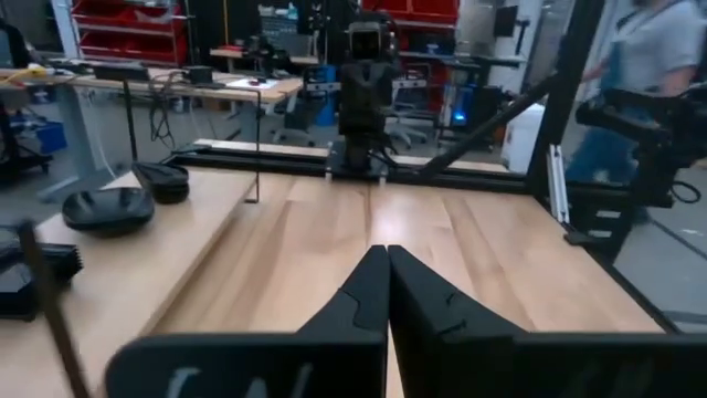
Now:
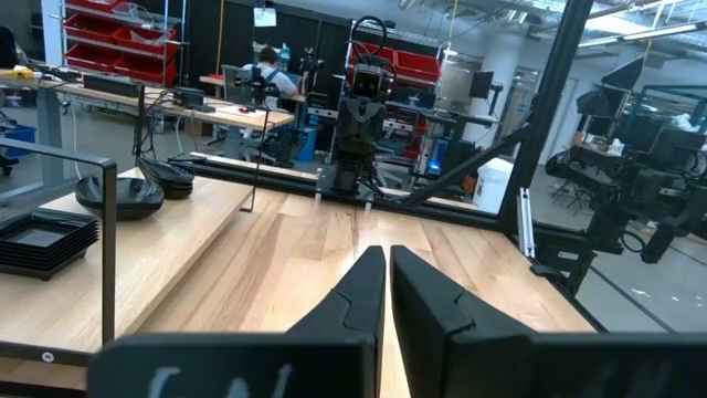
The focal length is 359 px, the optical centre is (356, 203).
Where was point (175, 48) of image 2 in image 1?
[181, 23]
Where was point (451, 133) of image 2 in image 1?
[475, 78]
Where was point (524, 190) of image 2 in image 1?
[554, 147]
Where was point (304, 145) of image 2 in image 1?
[321, 109]
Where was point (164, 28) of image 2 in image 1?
[167, 3]
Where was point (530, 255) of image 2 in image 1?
[564, 221]
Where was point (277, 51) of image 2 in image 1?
[285, 12]
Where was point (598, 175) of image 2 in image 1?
[642, 120]
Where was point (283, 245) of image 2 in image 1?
[291, 239]
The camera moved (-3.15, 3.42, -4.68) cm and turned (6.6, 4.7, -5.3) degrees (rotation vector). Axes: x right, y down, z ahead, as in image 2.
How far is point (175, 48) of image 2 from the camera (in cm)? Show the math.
Same point in image 1: (181, 23)
Lens distortion: small
Without the rotation = (181, 23) rotated by (-6.6, -4.7, 5.3) degrees = (169, 50)
Shift in x = 169 − 175 = -6 px, too small to triangulate
Depth by eye ≈ 377.8 cm
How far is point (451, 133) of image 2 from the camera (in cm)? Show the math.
Same point in image 1: (475, 78)
Lens distortion: small
Without the rotation = (475, 78) rotated by (-6.6, -4.7, 5.3) degrees = (449, 135)
Shift in x = 449 − 451 = -2 px, too small to triangulate
Depth by eye ≈ 351.2 cm
